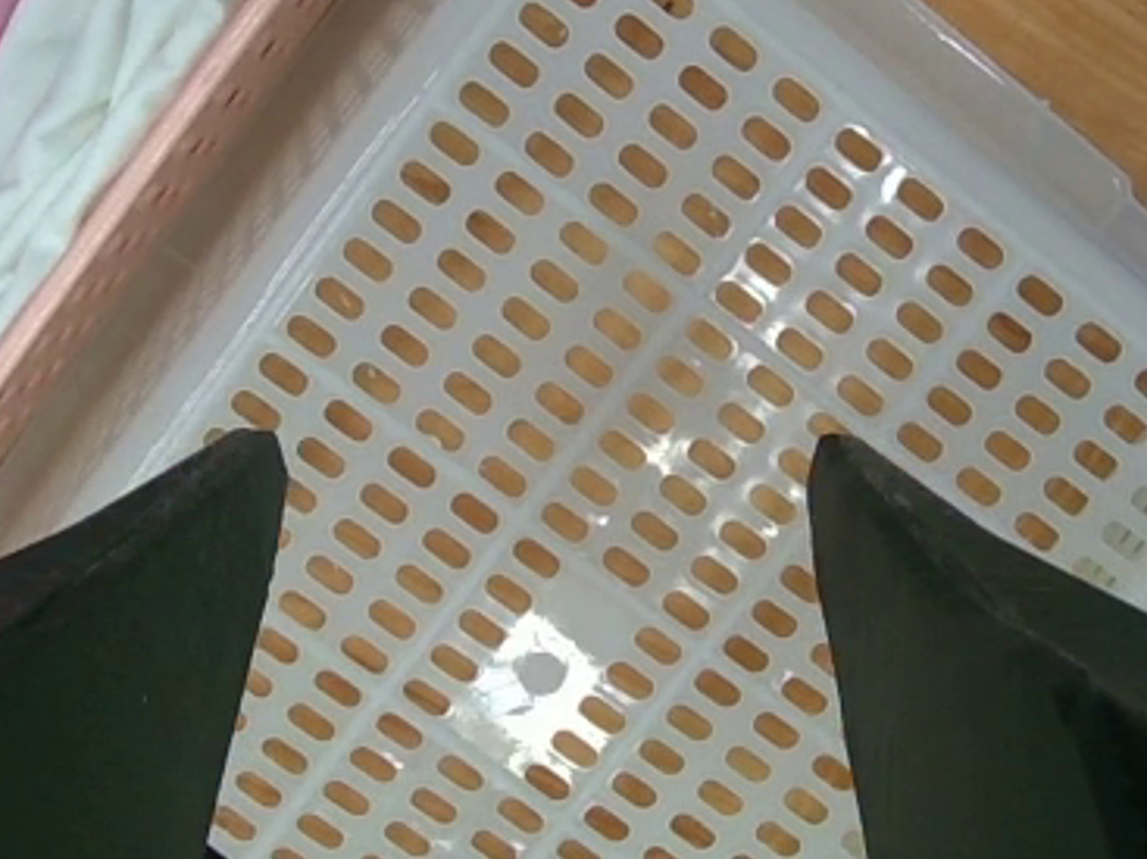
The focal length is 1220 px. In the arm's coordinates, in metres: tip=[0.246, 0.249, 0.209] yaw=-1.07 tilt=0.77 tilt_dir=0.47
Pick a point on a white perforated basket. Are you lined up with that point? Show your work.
White perforated basket: pixel (626, 198)
Where the gripper would land if lowered vertically: (547, 361)
Gap right in the image ≈ 0.016 m
Gap up in the image ≈ 0.032 m
Image right, in the arm's axes = (cos(yaw), sin(yaw)) = (cos(-1.07), sin(-1.07)) = (0.480, -0.877)
Image up, in the arm's axes = (-sin(yaw), cos(yaw)) = (0.877, 0.480)
Move = gap right × image right + gap up × image up = 0.016 × (0.480, -0.877) + 0.032 × (0.877, 0.480) = (0.036, 0.001) m
New position = tip + move = (0.246, 0.249) + (0.036, 0.001) = (0.282, 0.250) m
Distance to move = √(0.036² + 0.001²) = 0.036 m
Lined up (within 0.02 m)? 0.036 ≥ 0.02, so no
